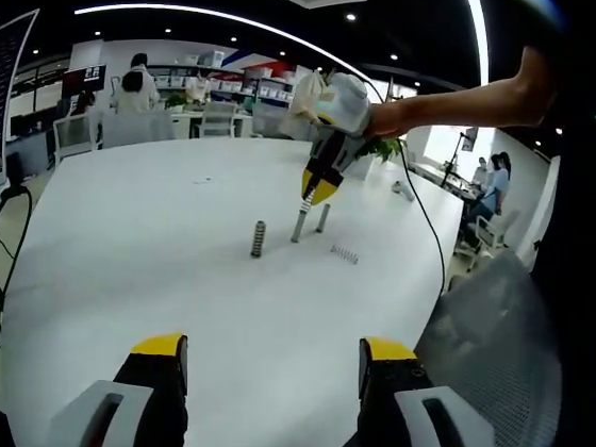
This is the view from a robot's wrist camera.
Q1. Point to a metal pin, then give the depth in centimeters.
A1. [298, 228], 38.5 cm

Q2. Can you tell how far point [265, 64] is from the camera? Measure in centimeters. Number only.
A2. 508.8

